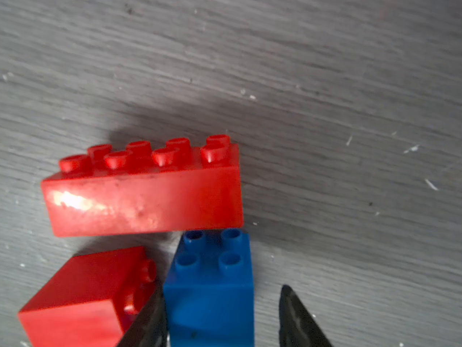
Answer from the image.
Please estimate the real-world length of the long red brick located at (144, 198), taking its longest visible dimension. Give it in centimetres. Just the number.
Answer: 6.4
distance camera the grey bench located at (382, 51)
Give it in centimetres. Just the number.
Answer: 9.2
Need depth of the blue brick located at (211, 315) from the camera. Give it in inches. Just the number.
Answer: 3.1
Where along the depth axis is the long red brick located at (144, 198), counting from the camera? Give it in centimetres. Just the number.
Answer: 8.0
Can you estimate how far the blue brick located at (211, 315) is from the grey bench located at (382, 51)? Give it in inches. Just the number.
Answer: 4.2
